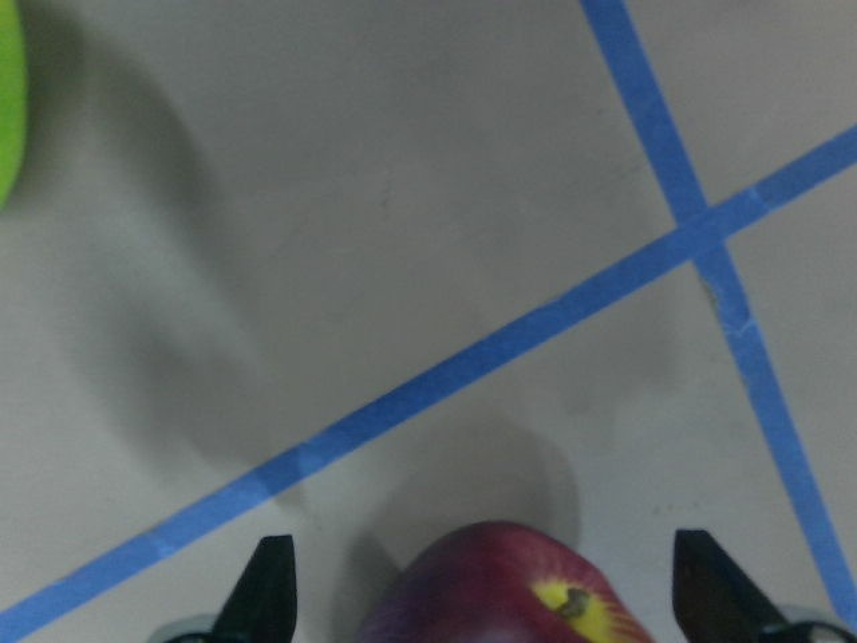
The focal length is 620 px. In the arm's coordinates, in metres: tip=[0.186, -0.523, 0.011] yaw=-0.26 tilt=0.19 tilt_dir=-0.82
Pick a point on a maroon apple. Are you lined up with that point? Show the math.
Maroon apple: pixel (496, 582)
Going straight down, the gripper lands at: (464, 507)
Error right in the image ≈ 0.004 m
Error up in the image ≈ -0.009 m
Image right, in the arm's axes = (cos(yaw), sin(yaw)) = (cos(-0.26), sin(-0.26)) = (0.966, -0.257)
Image up, in the arm's axes = (-sin(yaw), cos(yaw)) = (0.257, 0.966)
Move = error right × image right + error up × image up = 0.004 × (0.966, -0.257) + (-0.009) × (0.257, 0.966) = (0.002, -0.010) m
New position = tip + move = (0.186, -0.523) + (0.002, -0.010) = (0.188, -0.533) m
Length of the move = √(0.002² + (-0.010)²) = 0.010 m
Lined up (within 0.02 m)? 0.010 < 0.02, so yes
